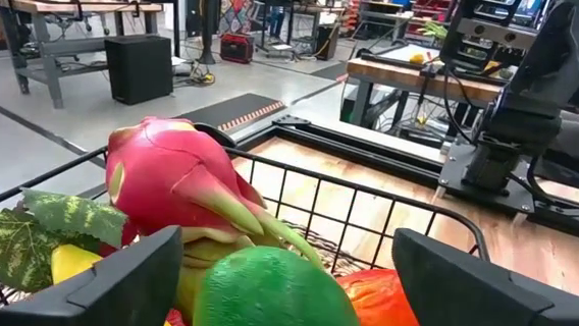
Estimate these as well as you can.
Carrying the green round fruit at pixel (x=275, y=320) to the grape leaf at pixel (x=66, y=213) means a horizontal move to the left in the frame.
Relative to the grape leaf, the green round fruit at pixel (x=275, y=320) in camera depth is closer.
